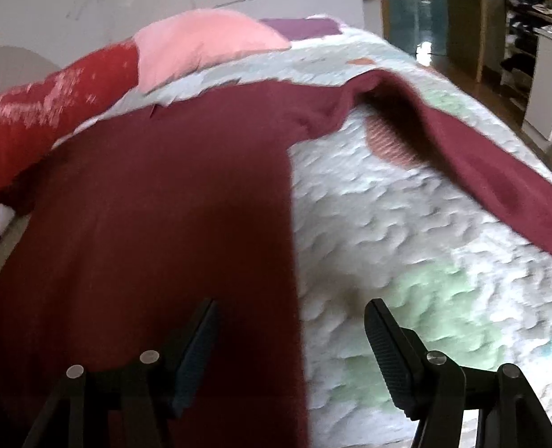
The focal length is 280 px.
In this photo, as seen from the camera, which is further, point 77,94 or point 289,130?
point 77,94

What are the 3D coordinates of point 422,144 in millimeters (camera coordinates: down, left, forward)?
(-73, -132, 217)

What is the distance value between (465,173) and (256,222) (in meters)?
0.155

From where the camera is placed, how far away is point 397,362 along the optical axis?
0.073 m

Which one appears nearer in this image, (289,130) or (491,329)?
(491,329)

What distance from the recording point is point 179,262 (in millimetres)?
166

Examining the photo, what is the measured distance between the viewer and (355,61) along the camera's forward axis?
42.5 centimetres

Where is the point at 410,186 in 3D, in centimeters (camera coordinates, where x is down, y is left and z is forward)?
(-2.8, -9.9, 18.5)

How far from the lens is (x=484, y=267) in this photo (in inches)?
4.99

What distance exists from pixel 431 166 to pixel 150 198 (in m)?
0.238

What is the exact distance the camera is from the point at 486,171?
17.0 cm

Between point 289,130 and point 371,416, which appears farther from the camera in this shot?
point 289,130

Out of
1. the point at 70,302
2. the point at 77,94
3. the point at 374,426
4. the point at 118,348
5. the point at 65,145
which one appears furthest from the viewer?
the point at 77,94

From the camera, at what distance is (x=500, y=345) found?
9.7 centimetres

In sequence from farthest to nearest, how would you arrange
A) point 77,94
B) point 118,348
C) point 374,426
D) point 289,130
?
point 77,94 → point 289,130 → point 118,348 → point 374,426

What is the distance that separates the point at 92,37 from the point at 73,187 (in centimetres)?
229.7

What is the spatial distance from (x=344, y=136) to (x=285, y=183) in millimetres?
94

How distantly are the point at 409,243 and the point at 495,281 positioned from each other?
0.197ft

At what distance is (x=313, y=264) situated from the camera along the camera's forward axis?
0.516 feet

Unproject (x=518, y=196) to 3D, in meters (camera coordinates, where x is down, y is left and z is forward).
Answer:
(-0.022, -0.181, 0.145)

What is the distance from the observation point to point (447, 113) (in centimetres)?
25.0

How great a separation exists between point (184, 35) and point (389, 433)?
2.599ft

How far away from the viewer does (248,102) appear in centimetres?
32.2
